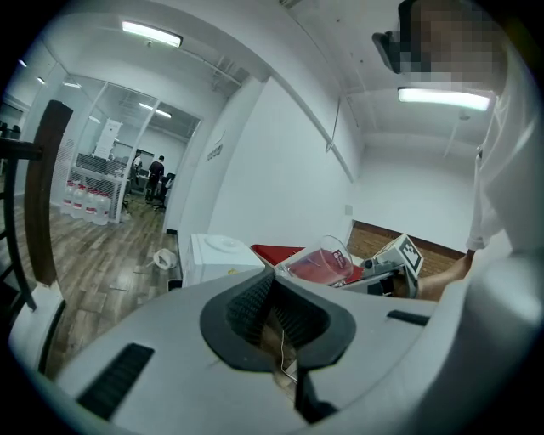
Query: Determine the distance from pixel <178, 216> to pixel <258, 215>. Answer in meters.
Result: ~2.020 m.
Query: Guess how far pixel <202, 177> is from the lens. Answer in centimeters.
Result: ~131.0 cm.
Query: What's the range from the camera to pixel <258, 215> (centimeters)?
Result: ~101.2 cm.
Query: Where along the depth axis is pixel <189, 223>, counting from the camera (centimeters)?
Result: ~127.6 cm.
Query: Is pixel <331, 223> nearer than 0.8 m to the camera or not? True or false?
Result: False.
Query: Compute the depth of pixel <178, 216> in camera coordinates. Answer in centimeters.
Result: ~214.7 cm.
